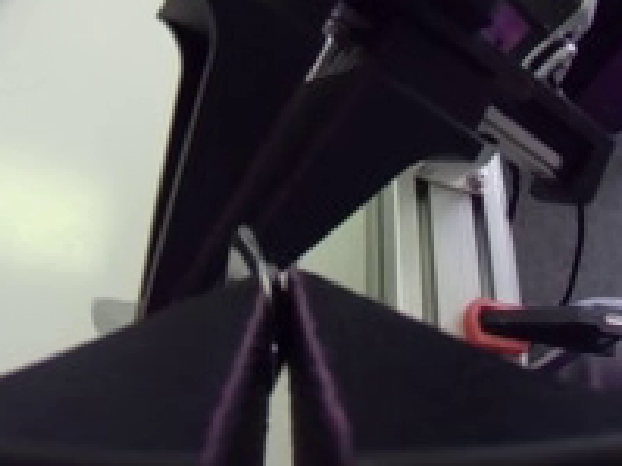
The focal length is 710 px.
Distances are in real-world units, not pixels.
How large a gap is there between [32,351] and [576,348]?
29.0cm

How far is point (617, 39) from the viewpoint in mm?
1588

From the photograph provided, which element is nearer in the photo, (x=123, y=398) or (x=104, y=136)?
(x=123, y=398)

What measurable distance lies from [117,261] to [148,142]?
3.30 inches

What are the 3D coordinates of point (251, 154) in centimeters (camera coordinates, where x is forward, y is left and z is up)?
(13.7, 1.2, 1.5)

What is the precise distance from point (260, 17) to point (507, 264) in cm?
32.4

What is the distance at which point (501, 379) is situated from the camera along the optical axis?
2.46 inches

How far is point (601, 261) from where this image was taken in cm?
163.9

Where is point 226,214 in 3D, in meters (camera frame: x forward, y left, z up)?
(0.140, 0.017, 0.004)

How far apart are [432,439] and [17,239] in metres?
0.339

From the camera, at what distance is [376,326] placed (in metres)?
0.082

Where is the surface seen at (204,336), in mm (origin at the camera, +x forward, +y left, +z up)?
(78, 12, -12)

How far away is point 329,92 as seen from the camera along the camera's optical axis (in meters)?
0.140

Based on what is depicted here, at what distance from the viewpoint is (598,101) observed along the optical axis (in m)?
1.751

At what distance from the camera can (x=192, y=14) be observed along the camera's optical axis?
0.135 m

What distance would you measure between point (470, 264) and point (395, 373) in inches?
13.89

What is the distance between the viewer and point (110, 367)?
0.066 meters

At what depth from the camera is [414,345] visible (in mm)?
75
